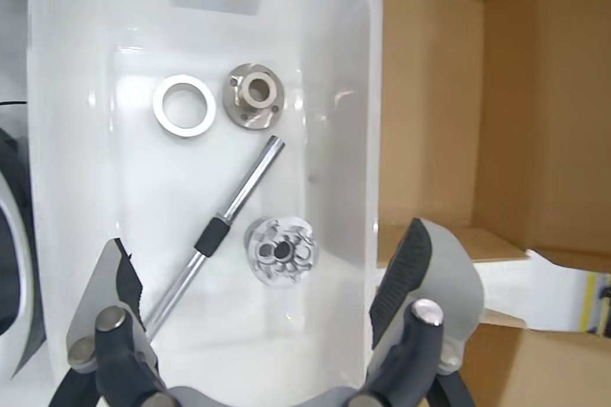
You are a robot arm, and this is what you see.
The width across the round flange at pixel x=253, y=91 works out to 2.2 inches.
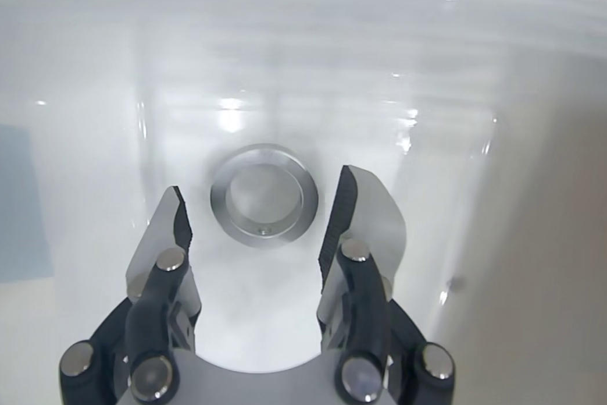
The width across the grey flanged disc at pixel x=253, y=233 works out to 2.0 inches.
